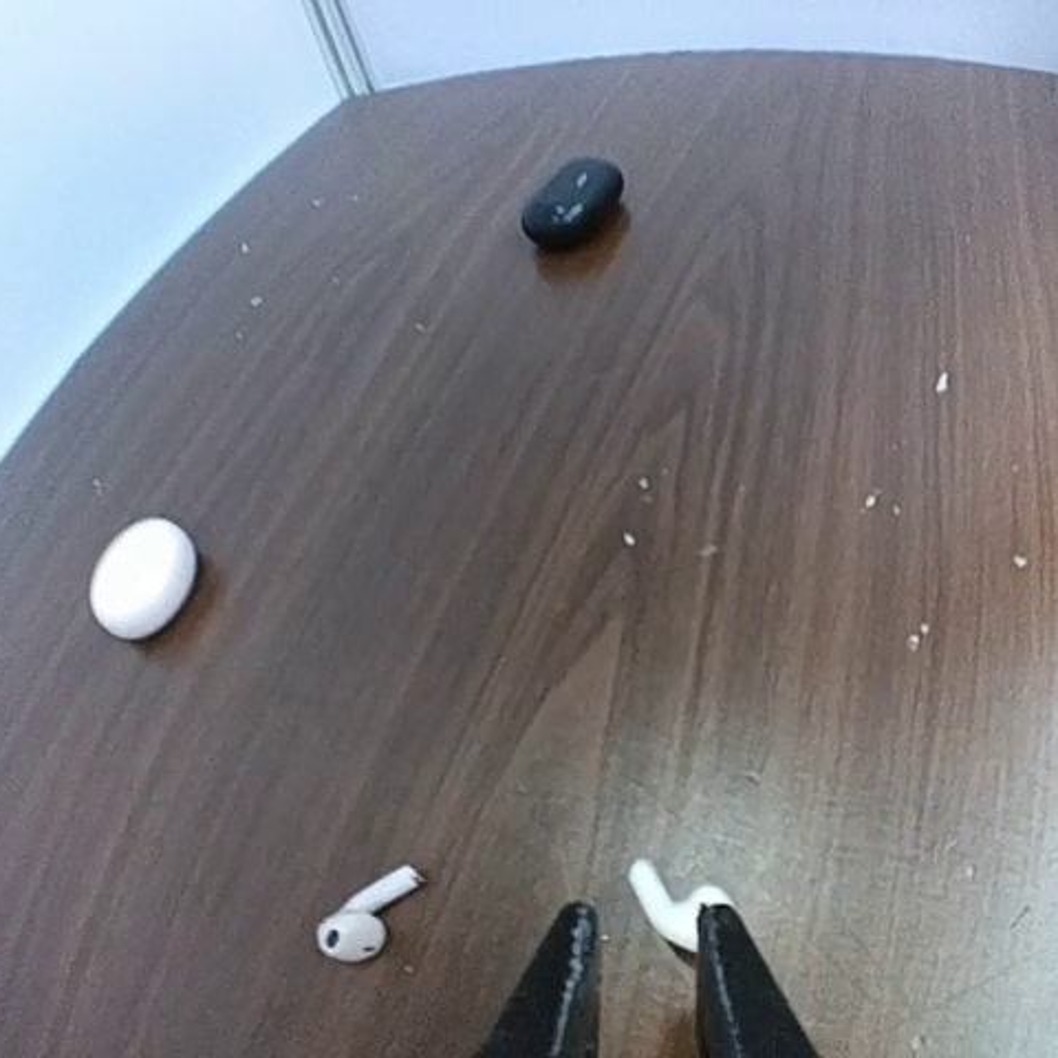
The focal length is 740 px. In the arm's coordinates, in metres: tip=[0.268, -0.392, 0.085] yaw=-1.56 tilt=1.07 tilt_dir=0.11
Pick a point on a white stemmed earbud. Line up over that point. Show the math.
White stemmed earbud: pixel (349, 935)
Going straight down, the gripper lands at: (706, 972)
Gap right in the image ~ -0.086 m
Gap up in the image ~ 0.003 m
Image right, in the arm's axes = (cos(yaw), sin(yaw)) = (cos(-1.56), sin(-1.56)) = (0.011, -1.000)
Image up, in the arm's axes = (-sin(yaw), cos(yaw)) = (1.000, 0.011)
Move = gap right * image right + gap up * image up = -0.086 * (0.011, -1.000) + 0.003 * (1.000, 0.011) = (0.002, 0.086) m
Goal = tip + move = (0.268, -0.392) + (0.002, 0.086) = (0.270, -0.306) m
Distance to move = sqrt(0.002**2 + 0.086**2) = 0.086 m
Lined up before moving (within 0.02 m)? 0.086 >= 0.02, so no
